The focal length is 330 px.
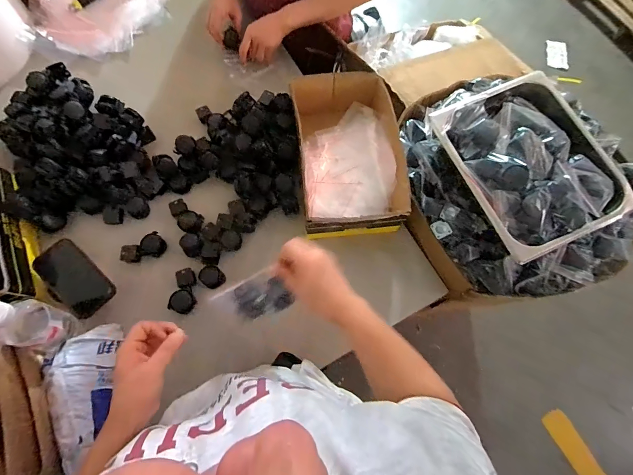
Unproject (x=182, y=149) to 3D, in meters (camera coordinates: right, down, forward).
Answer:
(-0.302, -0.199, 0.735)

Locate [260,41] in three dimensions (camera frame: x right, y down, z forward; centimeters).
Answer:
(-13.9, -48.5, 80.3)

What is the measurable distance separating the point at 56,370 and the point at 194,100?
0.638 meters

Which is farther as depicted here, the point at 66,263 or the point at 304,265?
the point at 66,263

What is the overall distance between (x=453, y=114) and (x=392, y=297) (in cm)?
38.4

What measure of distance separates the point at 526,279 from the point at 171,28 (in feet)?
3.579

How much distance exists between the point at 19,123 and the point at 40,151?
143 mm

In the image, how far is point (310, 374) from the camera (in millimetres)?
537

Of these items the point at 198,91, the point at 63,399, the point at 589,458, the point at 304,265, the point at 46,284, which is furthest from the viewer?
the point at 589,458

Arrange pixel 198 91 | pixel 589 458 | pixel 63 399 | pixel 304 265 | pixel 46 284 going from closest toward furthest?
pixel 304 265, pixel 63 399, pixel 46 284, pixel 198 91, pixel 589 458

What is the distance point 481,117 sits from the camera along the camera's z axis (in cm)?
62.3

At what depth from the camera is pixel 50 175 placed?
669 mm

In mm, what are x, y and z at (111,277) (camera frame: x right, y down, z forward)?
(-411, 80, 653)

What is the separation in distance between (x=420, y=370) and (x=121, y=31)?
1.083m

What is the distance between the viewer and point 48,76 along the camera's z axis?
0.725 m

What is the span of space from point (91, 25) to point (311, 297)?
987 millimetres

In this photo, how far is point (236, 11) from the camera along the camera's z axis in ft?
2.665

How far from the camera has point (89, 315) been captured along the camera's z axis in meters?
0.618

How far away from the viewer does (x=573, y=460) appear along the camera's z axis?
1306 millimetres

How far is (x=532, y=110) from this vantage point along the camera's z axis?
0.640 m

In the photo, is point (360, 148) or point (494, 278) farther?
point (360, 148)

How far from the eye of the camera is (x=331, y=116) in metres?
0.810
